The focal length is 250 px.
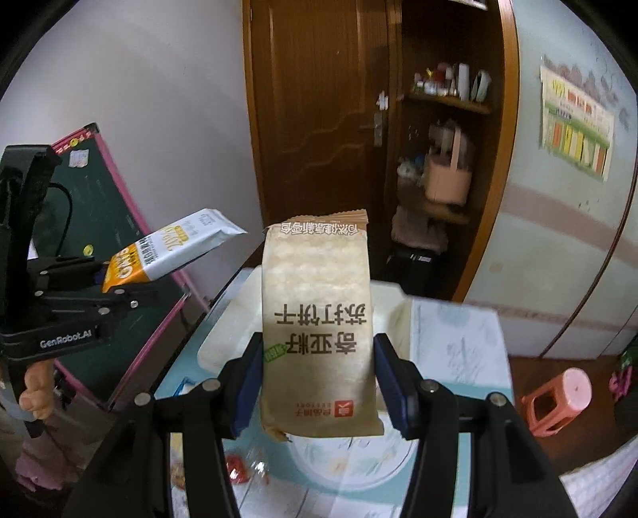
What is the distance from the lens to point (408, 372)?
0.085 metres

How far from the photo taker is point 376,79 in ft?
3.163

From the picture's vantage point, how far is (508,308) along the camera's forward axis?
863mm

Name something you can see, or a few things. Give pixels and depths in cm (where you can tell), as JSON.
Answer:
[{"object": "tan soda cracker packet", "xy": [317, 318], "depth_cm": 11.4}, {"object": "pink stool", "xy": [557, 396]}, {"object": "oat packet", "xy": [172, 249], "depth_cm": 14.6}]

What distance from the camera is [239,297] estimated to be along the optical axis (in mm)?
437

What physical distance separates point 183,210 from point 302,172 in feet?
2.587

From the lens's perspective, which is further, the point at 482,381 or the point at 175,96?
the point at 175,96

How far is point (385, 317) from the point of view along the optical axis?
19.05 inches

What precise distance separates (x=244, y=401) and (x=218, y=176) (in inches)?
54.02

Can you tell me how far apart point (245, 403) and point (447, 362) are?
435mm

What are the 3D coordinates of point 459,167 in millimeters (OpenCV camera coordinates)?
(530, -405, 754)

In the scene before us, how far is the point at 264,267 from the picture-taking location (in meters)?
0.125

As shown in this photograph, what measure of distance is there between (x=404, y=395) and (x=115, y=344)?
0.750 meters

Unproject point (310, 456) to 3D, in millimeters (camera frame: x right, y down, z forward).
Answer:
(-14, 269, 287)

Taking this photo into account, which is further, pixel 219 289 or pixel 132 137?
pixel 219 289

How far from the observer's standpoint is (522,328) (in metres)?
0.899

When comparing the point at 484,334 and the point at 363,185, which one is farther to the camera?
the point at 363,185

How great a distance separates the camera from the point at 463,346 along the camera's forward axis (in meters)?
0.421
